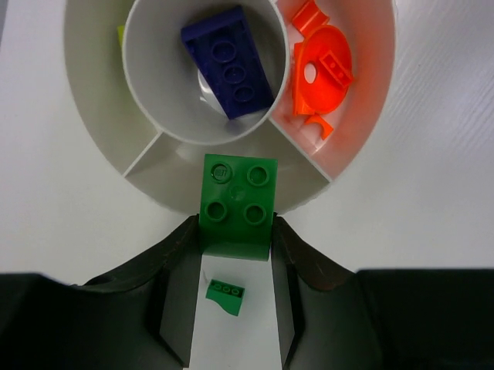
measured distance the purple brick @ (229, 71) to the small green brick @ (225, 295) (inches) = 7
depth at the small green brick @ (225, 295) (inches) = 10
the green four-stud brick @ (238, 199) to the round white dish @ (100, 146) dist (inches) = 3
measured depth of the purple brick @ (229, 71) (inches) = 6
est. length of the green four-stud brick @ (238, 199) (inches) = 2
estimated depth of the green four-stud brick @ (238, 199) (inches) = 5
